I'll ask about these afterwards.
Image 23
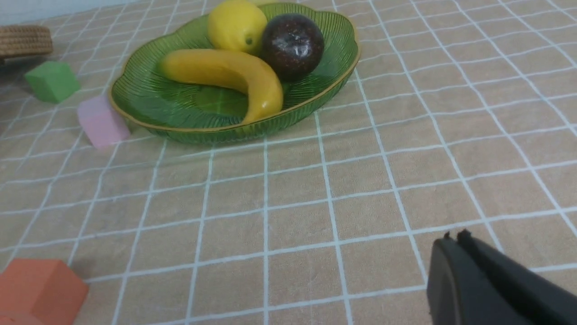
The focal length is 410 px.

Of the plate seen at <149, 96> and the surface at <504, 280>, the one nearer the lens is the surface at <504, 280>.
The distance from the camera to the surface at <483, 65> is 40.3 cm.
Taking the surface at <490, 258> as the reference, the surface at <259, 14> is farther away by 31.9 cm.
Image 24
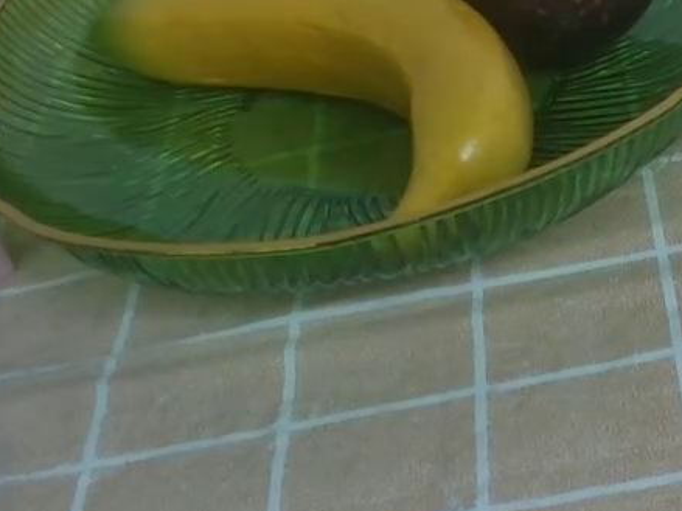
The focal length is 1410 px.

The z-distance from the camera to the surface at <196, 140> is 46.5 cm.
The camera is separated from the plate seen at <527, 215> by 34.5 cm.
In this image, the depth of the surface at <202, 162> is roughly 45.4 cm.
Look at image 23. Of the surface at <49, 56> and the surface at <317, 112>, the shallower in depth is the surface at <317, 112>.
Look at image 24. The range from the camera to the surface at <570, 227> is 37.4 cm.
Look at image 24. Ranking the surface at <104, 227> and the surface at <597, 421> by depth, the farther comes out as the surface at <104, 227>.
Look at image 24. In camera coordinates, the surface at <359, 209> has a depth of 40.9 cm.
